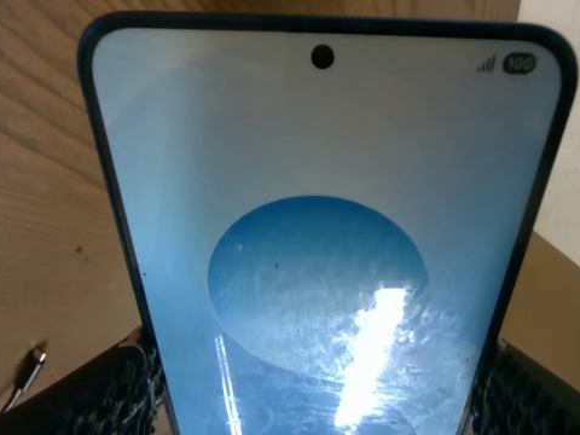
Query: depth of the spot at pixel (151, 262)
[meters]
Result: From the viewpoint of this photo, the spot at pixel (151, 262) is 0.079 m away.
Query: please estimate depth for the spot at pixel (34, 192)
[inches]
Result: In this image, the depth of the spot at pixel (34, 192) is roughly 7.6 in.
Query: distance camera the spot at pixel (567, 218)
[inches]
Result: Looking through the camera, the spot at pixel (567, 218) is about 26.4 in away.
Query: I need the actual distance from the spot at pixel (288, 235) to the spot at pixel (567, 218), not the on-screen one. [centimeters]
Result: The spot at pixel (288, 235) and the spot at pixel (567, 218) sit about 78.3 cm from each other.
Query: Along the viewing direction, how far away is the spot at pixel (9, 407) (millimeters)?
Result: In camera coordinates, the spot at pixel (9, 407) has a depth of 302 mm.
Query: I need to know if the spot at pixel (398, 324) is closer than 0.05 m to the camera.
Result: No.
